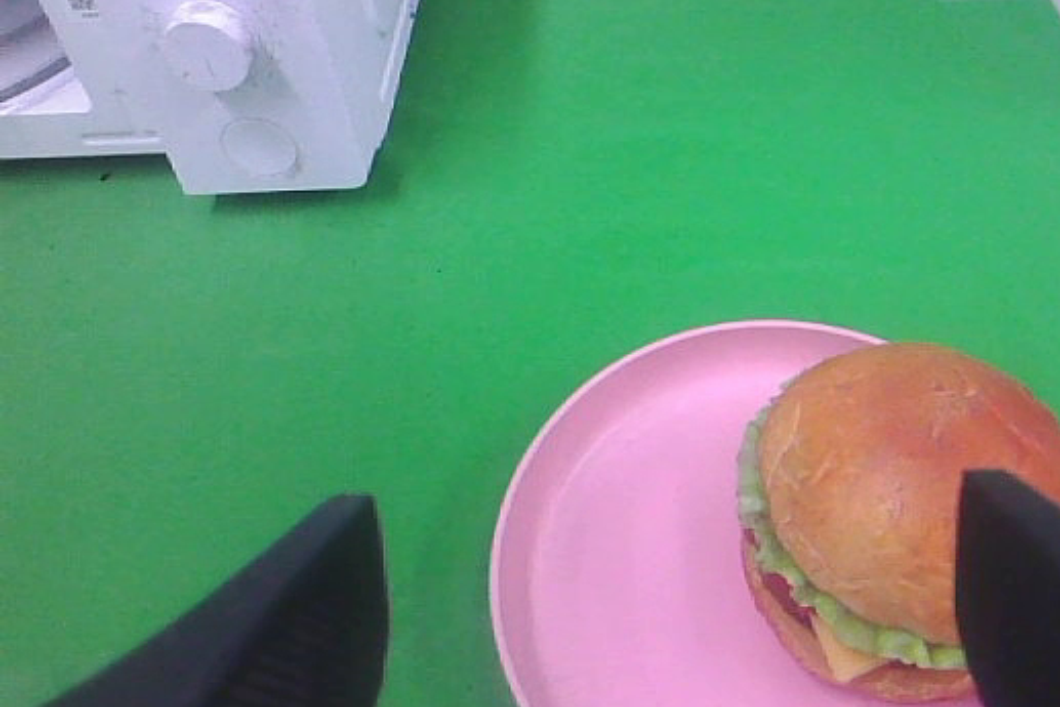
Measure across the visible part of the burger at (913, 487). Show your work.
True size ≈ 12.0 cm
Edge pixels: (791, 652), (1000, 371)
Size in the image = √((1000 − 791)² + (652 − 371)²) = 350 px
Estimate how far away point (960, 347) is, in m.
0.467
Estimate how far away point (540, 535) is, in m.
0.399
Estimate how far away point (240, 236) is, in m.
0.522
